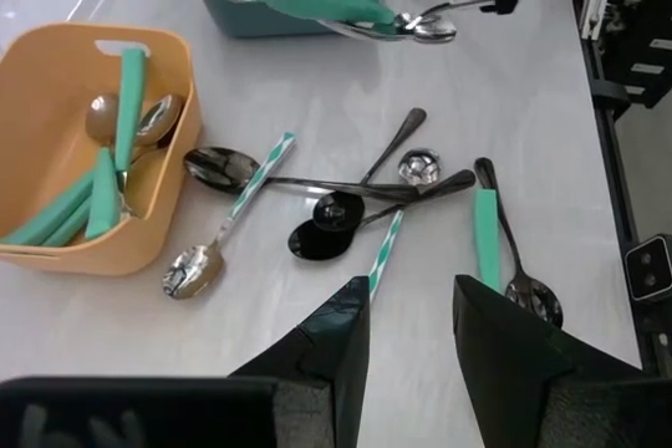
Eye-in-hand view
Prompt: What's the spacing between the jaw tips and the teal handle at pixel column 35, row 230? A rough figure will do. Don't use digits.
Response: Thirty-three centimetres.

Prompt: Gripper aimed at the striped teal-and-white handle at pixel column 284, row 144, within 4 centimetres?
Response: No.

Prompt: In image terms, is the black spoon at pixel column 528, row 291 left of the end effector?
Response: No.

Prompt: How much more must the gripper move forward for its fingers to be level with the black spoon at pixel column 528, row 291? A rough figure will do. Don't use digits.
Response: Eighteen centimetres.

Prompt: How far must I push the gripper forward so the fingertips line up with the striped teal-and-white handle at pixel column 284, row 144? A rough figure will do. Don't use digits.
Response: Twenty-eight centimetres.

